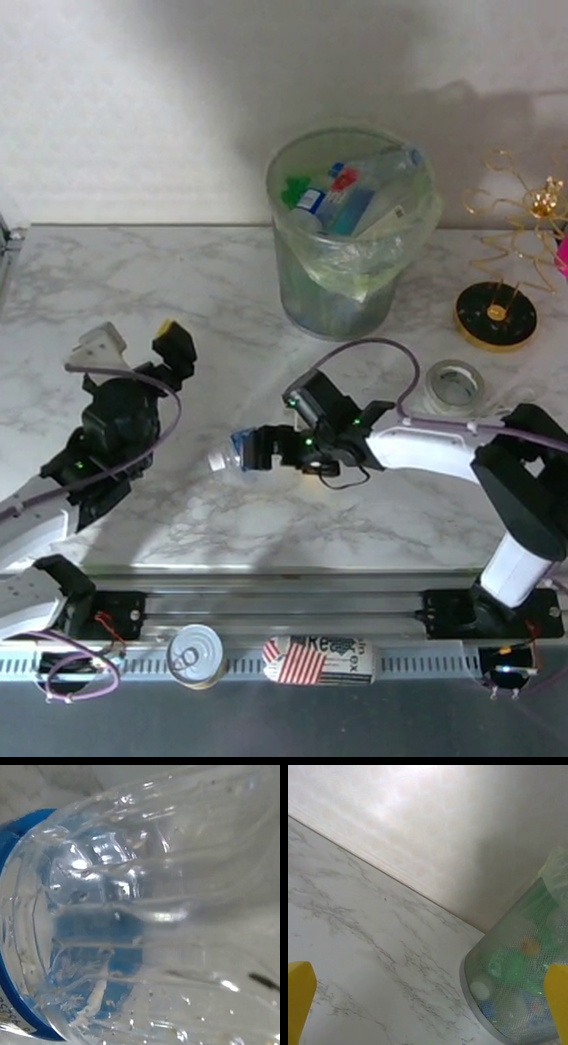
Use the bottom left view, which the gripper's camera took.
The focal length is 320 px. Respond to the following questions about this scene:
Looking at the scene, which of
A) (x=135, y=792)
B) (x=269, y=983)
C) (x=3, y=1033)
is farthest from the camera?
(x=3, y=1033)

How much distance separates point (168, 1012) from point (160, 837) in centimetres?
5.5

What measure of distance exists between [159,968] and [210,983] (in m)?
0.016

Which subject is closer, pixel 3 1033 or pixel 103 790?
pixel 103 790

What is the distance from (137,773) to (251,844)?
1.86 inches

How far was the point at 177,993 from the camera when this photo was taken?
0.100m

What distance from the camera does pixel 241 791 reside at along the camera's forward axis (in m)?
0.093

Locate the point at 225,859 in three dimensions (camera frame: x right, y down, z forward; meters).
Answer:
(0.024, -0.013, 0.092)

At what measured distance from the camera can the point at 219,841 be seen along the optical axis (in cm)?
9.3

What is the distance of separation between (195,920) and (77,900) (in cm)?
3.8

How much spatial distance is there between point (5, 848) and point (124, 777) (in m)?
0.051

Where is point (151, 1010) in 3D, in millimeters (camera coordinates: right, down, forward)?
(4, 34, 104)

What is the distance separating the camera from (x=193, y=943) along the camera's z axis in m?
0.096

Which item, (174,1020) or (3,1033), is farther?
(3,1033)

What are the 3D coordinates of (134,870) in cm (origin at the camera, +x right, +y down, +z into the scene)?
(-0.2, -1.1, 10.3)

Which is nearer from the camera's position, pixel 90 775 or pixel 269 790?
pixel 269 790

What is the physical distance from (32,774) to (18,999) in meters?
0.097

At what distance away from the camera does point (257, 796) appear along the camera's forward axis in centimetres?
9.1

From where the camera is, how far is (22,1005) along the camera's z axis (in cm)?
8.5

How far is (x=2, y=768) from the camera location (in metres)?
0.146

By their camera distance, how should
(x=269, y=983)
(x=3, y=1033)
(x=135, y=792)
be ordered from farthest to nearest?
(x=3, y=1033) → (x=135, y=792) → (x=269, y=983)

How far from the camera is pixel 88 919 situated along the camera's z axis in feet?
0.342

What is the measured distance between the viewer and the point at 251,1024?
93 mm
